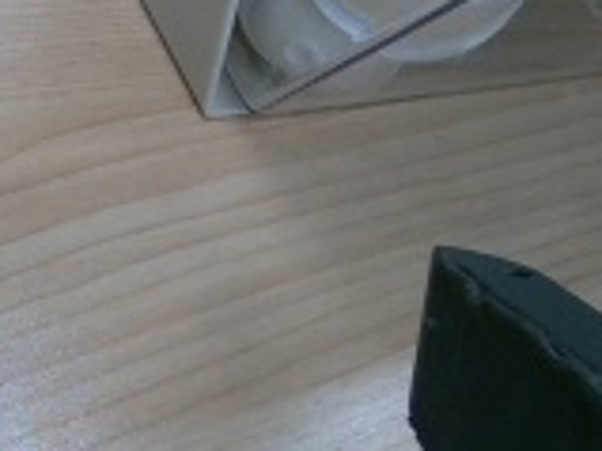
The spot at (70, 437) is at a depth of 0.141 m.
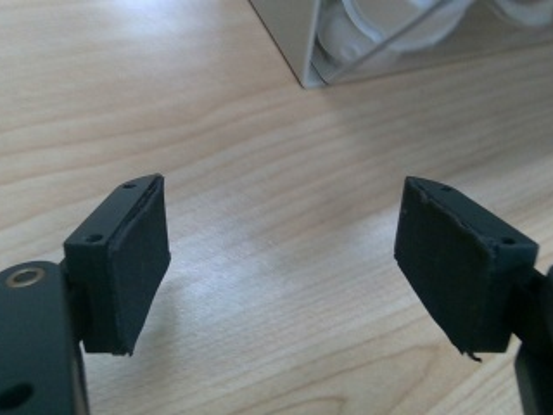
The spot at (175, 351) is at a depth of 0.118 m.
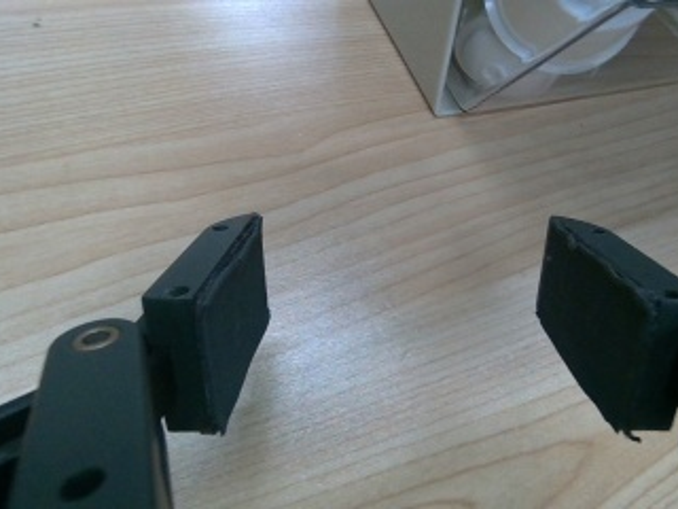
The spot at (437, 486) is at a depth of 0.116 m.
